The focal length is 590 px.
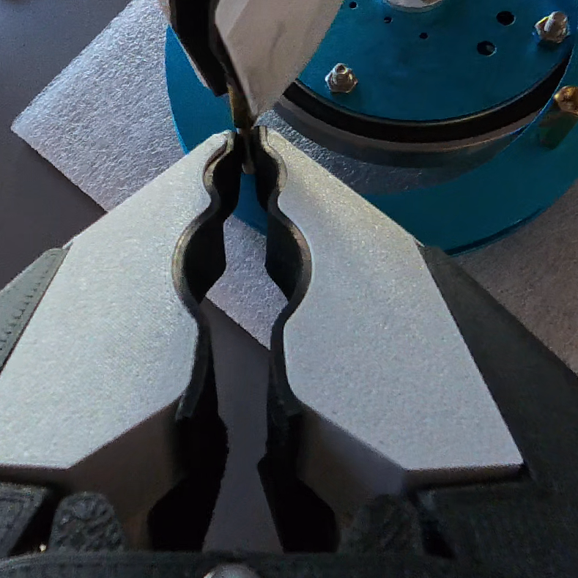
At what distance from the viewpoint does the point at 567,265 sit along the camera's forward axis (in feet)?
0.49

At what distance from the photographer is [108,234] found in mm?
97

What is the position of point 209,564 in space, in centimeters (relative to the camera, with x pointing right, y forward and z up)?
(-0.7, 5.7, -2.4)

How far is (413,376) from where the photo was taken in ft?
0.26

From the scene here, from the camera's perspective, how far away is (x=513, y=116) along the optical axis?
0.14 meters

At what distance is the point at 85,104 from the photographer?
0.18 metres

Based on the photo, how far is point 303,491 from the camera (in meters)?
0.15

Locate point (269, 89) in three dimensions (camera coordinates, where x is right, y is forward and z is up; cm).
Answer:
(-0.4, 10.7, 3.8)

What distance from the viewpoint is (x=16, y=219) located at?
173mm

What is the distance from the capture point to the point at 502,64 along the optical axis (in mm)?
135

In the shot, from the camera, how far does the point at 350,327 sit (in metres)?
0.08
